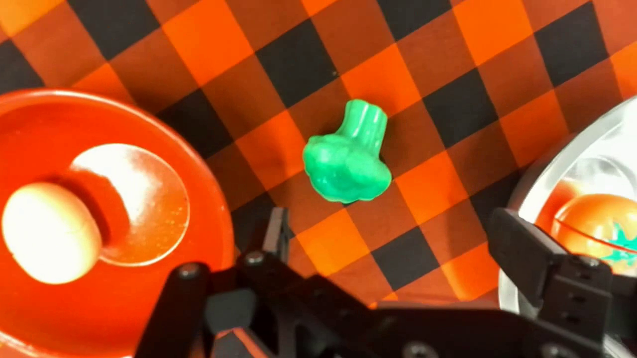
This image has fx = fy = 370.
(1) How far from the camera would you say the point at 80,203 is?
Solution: The range from the camera to the point at 80,203 is 0.232m.
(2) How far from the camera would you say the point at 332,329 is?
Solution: The range from the camera to the point at 332,329 is 0.081m.
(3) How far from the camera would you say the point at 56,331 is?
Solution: The range from the camera to the point at 56,331 is 0.227m.
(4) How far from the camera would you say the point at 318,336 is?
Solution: The range from the camera to the point at 318,336 is 0.086m.
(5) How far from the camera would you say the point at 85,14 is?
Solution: The range from the camera to the point at 85,14 is 0.218m.
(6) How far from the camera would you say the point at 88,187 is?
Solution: The range from the camera to the point at 88,187 is 0.244m.
